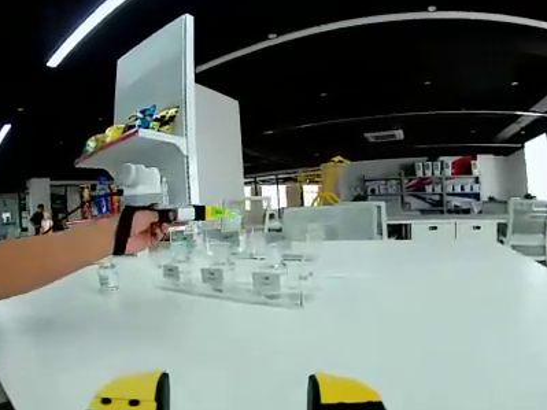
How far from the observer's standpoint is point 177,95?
138.7 centimetres

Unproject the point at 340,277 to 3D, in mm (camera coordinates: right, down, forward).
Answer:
(147, 153, 597)

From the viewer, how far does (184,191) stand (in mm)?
1360

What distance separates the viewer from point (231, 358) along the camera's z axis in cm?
26.8

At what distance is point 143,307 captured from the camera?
0.437 metres

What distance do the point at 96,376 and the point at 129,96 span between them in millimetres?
1818

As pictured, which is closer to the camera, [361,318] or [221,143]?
[361,318]

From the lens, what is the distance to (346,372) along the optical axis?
0.231m

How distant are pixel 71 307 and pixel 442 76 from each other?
176.80 inches

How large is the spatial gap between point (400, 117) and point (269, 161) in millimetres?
2703

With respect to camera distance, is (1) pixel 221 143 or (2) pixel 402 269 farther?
(1) pixel 221 143

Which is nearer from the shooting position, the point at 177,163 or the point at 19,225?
the point at 177,163

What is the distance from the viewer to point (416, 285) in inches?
18.87

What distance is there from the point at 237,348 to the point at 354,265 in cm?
48.3

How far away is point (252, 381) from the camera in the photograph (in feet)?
0.736

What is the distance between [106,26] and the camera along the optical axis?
6.916 feet

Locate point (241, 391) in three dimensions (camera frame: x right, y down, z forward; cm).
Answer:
(-2.3, 15.8, 20.8)

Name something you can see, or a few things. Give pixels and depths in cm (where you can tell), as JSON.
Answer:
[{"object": "clear reagent rack", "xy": [229, 279]}, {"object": "long white counter", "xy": [448, 359], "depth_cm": 21.8}]
